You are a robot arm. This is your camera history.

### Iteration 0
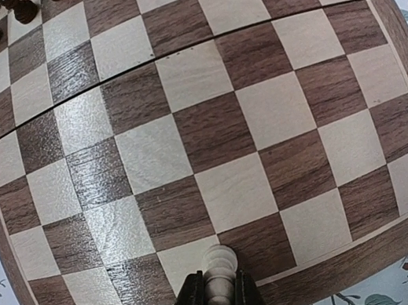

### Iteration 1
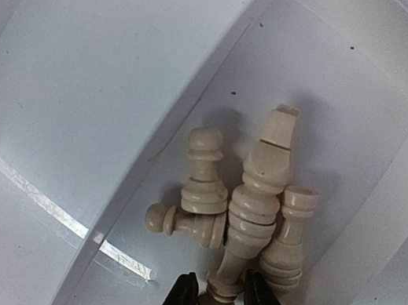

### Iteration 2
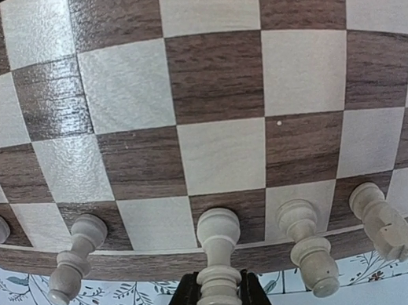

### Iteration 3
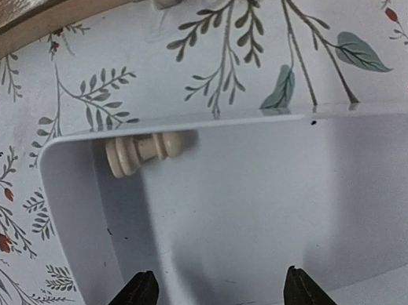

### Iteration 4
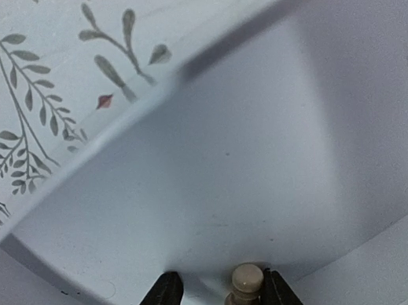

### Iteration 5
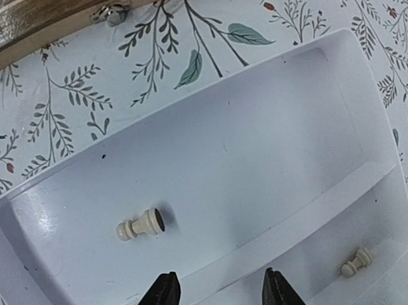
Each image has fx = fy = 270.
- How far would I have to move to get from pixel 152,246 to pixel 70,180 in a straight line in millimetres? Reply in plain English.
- 64 mm or so.
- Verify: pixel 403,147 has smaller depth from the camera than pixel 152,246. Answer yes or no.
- no
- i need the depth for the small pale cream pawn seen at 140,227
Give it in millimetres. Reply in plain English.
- About 154 mm.
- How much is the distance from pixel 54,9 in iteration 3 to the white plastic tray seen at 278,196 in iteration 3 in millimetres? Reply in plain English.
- Looks like 112 mm.
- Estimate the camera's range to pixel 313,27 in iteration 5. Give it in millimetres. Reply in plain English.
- Pixel 313,27 in iteration 5 sits about 173 mm away.
